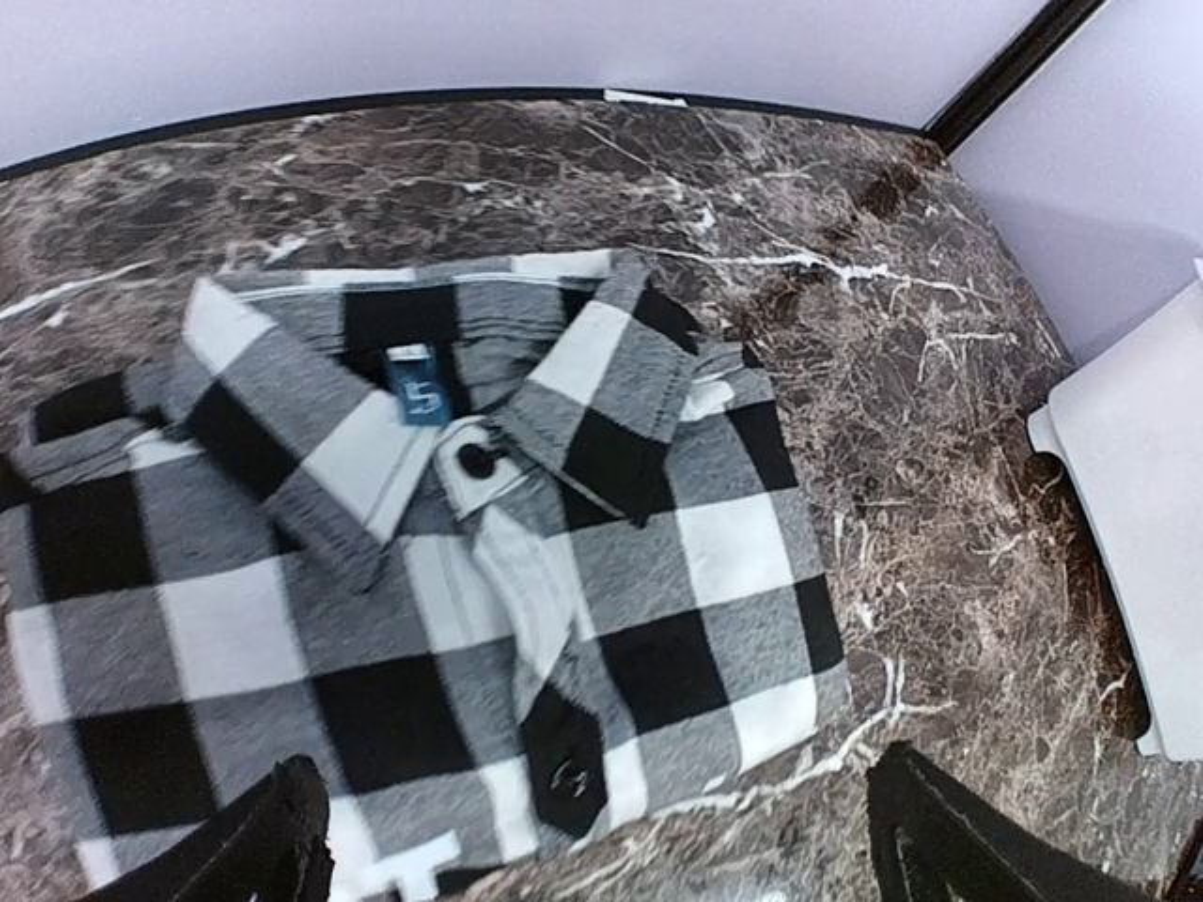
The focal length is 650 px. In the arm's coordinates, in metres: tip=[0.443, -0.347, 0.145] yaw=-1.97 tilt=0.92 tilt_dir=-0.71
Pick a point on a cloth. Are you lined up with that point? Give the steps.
Cloth: at (532, 619)
Going straight down, the gripper lands at: (487, 768)
Offset right in the image ≈ 0.012 m
Offset up in the image ≈ 0.044 m
Image right, in the arm's axes = (cos(yaw), sin(yaw)) = (cos(-1.97), sin(-1.97)) = (-0.389, -0.921)
Image up, in the arm's axes = (-sin(yaw), cos(yaw)) = (0.921, -0.389)
Move = offset right × image right + offset up × image up = 0.012 × (-0.389, -0.921) + 0.044 × (0.921, -0.389) = (0.036, -0.028) m
Target = tip + move = (0.443, -0.347) + (0.036, -0.028) = (0.479, -0.375) m
Distance to move = √(0.036² + (-0.028)²) = 0.046 m
Lined up (within 0.02 m)? 0.046 ≥ 0.02, so no
